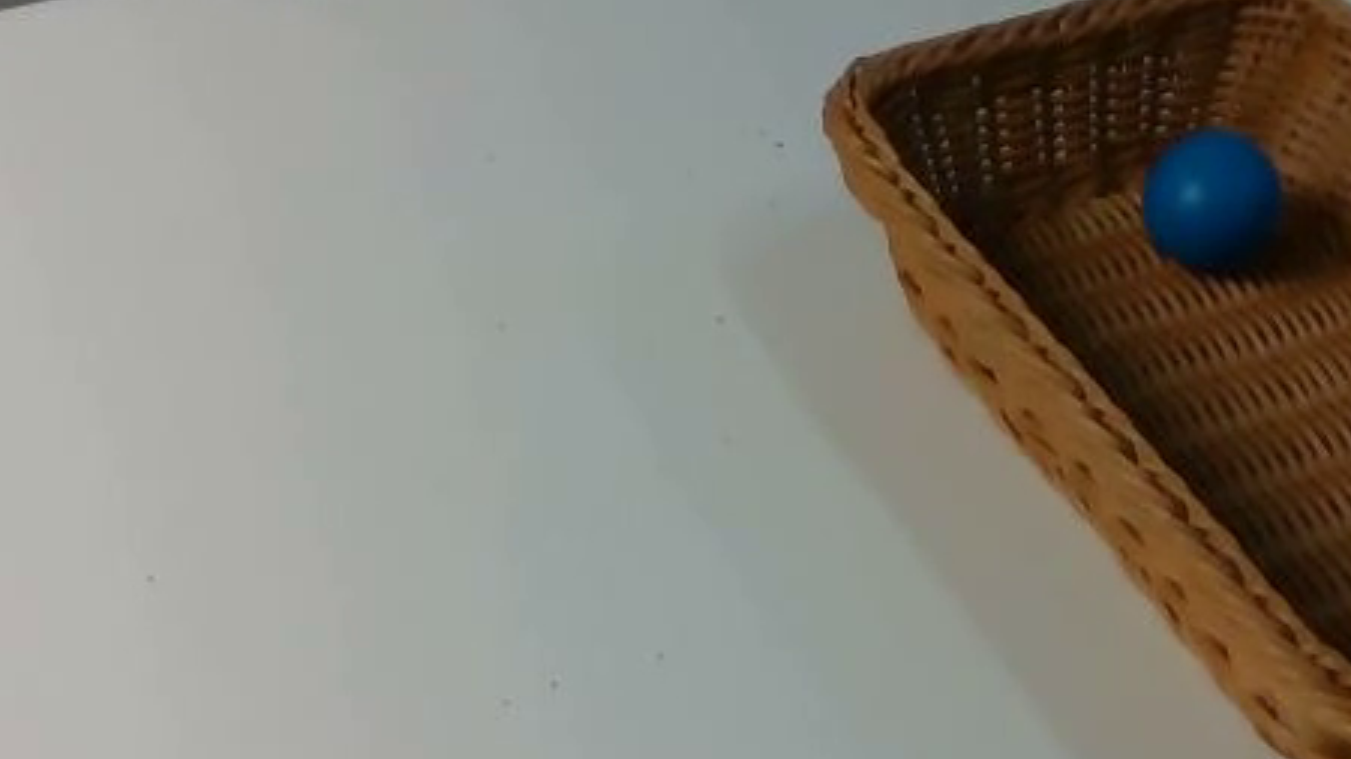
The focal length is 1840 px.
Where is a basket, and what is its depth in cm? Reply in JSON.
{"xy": [1007, 352], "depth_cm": 53.6}
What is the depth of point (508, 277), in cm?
62.8
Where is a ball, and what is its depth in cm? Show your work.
Location: (1211, 193)
Endpoints: (1214, 127), (1214, 277)
Apparent size = 277 − 127 = 150 px
Physical size ≈ 5.0 cm
Depth = focal length × physical size / apparent size = 1840 × 5.0 / 150 = 61.3 cm
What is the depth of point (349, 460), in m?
0.566
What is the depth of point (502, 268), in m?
0.632
